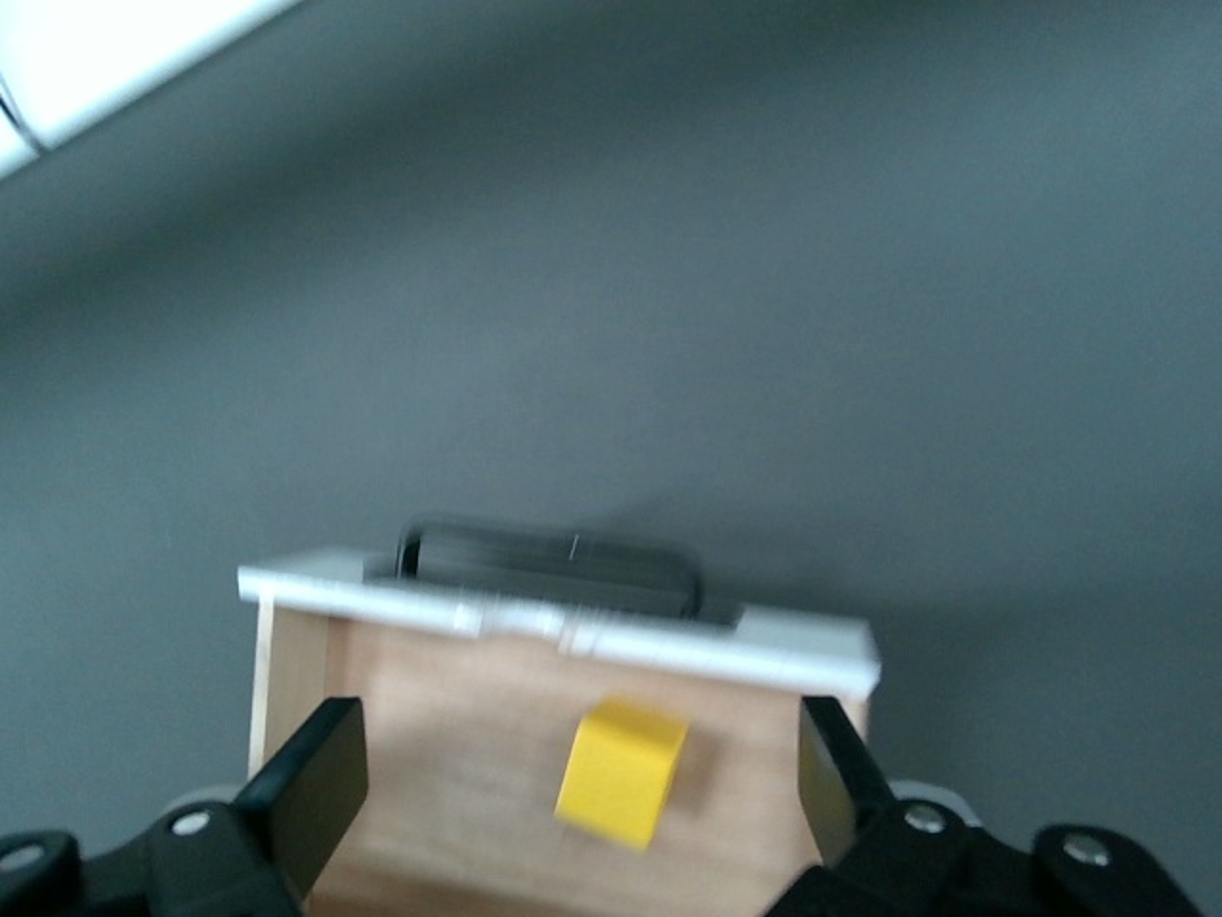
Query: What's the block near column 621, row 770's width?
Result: approximately 5.4 cm
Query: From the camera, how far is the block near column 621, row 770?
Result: approximately 37.3 cm
